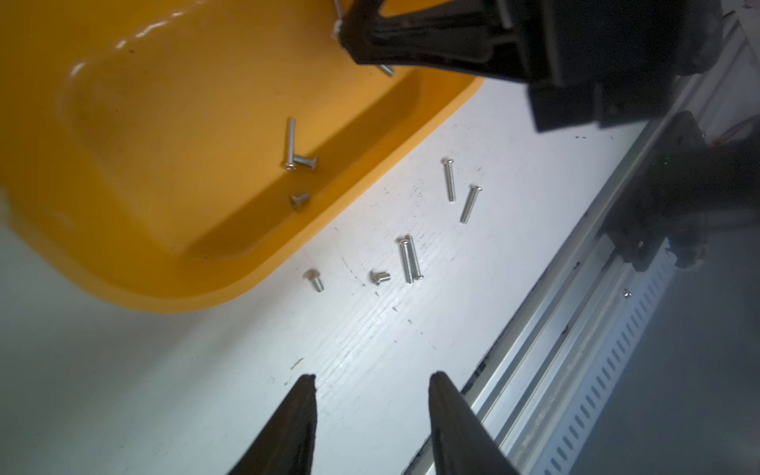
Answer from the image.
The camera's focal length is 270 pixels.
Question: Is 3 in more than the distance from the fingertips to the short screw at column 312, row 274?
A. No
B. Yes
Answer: A

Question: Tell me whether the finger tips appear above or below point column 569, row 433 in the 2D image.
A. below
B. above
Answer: B

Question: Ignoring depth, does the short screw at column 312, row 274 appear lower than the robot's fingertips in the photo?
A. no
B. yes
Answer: A

